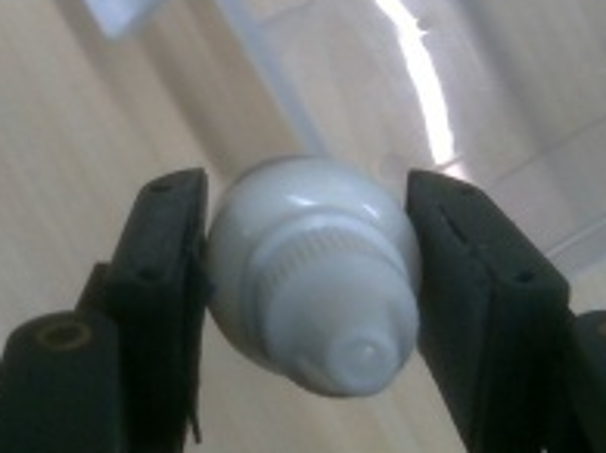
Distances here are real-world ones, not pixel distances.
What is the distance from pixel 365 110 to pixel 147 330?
8.62 inches

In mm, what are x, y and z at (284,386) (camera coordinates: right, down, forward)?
(-9, 68, 295)

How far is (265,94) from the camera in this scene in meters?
0.28

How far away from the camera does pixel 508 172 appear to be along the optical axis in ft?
0.96

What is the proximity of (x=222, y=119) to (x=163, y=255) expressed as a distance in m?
0.20

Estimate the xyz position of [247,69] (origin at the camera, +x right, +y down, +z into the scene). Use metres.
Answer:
(-0.023, -0.065, 0.273)

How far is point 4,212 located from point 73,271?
0.123ft

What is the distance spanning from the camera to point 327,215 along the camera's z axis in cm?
8.8

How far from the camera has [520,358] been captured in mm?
78

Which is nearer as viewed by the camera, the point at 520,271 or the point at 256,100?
the point at 520,271

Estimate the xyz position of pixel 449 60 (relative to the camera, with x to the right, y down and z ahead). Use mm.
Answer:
(60, -69, 282)

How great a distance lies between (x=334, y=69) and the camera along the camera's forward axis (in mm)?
277

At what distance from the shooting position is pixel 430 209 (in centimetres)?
9.6

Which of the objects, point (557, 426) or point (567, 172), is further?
point (567, 172)

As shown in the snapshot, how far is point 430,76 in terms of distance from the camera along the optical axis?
282 mm

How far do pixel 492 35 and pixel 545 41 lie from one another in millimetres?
22

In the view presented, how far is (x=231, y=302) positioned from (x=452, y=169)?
0.704 ft

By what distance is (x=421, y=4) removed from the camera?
0.28 metres

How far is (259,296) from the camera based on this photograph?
3.30 inches

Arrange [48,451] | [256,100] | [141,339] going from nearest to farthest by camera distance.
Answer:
[48,451]
[141,339]
[256,100]

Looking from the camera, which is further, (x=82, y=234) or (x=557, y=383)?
(x=82, y=234)

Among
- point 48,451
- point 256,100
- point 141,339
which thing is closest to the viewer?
point 48,451
